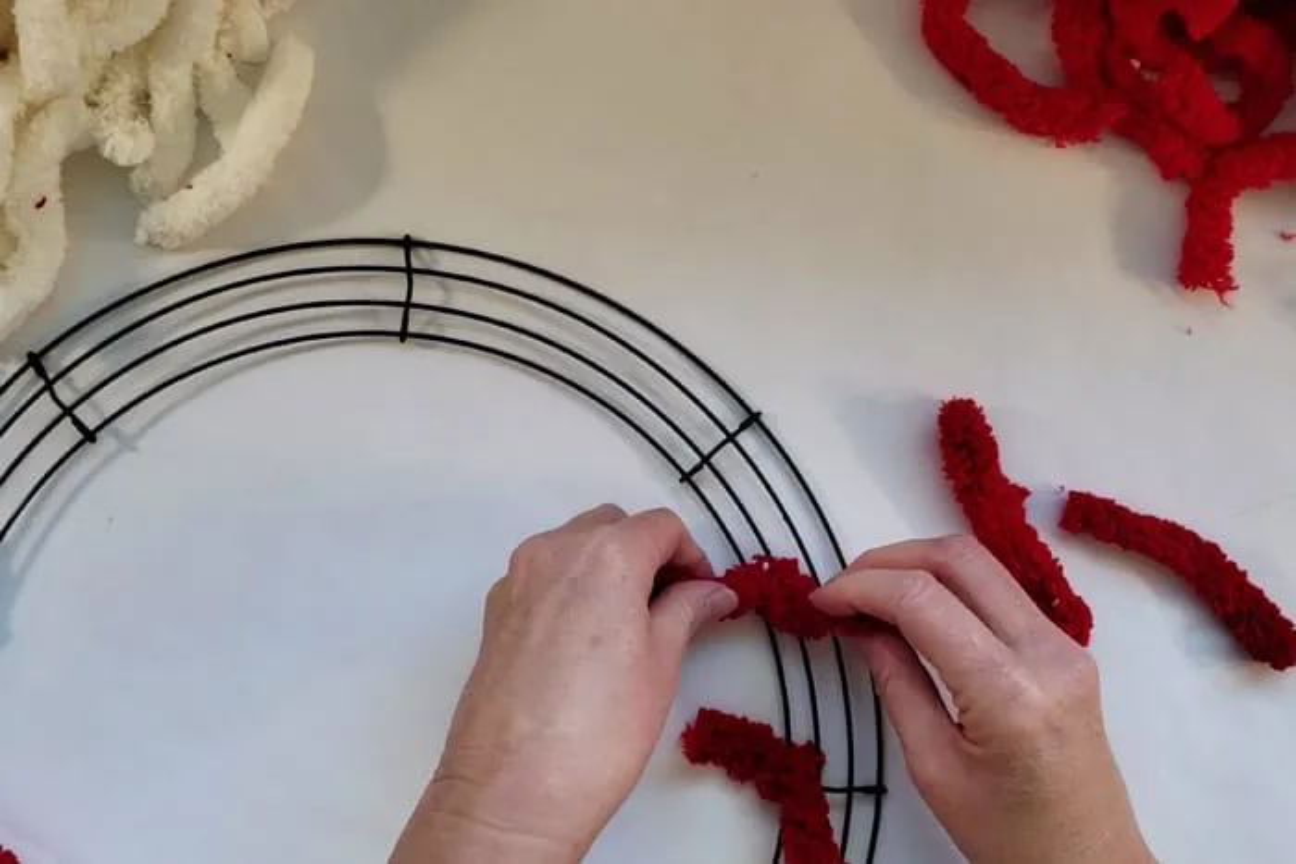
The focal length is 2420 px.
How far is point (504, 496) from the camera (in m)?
0.813
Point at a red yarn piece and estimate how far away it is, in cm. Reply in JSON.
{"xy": [1006, 515], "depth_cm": 80.3}
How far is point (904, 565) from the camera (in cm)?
76.8
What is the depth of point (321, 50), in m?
0.849
